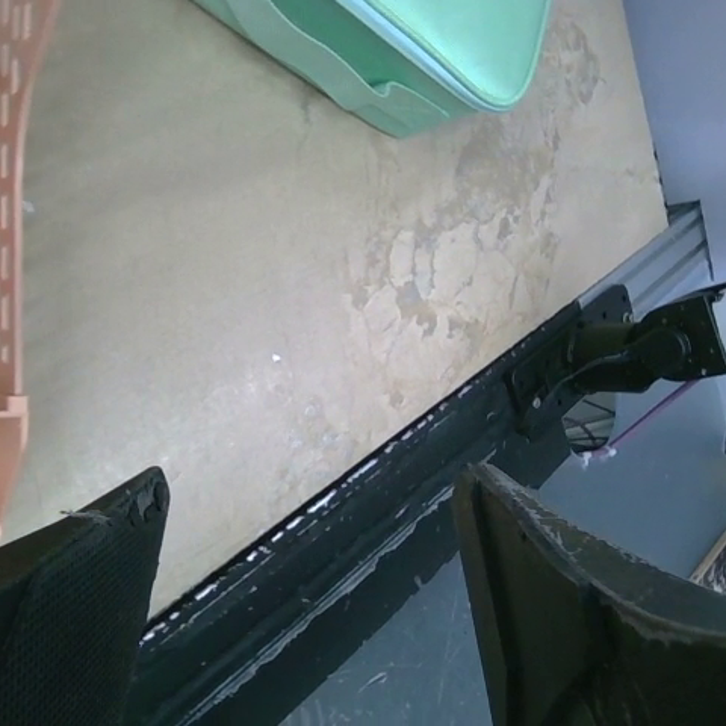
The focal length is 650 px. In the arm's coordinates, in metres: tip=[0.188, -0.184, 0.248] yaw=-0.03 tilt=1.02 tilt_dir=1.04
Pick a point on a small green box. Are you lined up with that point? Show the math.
Small green box: pixel (416, 61)
Going straight down, the gripper lands at: (58, 419)
Offset right in the picture ≈ 0.163 m
Offset up in the picture ≈ 0.201 m
Picture right, in the arm's axes = (cos(yaw), sin(yaw)) = (cos(-0.03), sin(-0.03)) = (1.000, -0.030)
Picture up, in the arm's axes = (-sin(yaw), cos(yaw)) = (0.030, 1.000)
Move = offset right × picture right + offset up × picture up = 0.163 × (1.000, -0.030) + 0.201 × (0.030, 1.000) = (0.169, 0.196) m
Target = tip + move = (0.188, -0.184) + (0.169, 0.196) = (0.357, 0.012) m
Length of the move = √(0.169² + 0.196²) = 0.259 m
Lined up (within 0.02 m)? 0.259 ≥ 0.02, so no
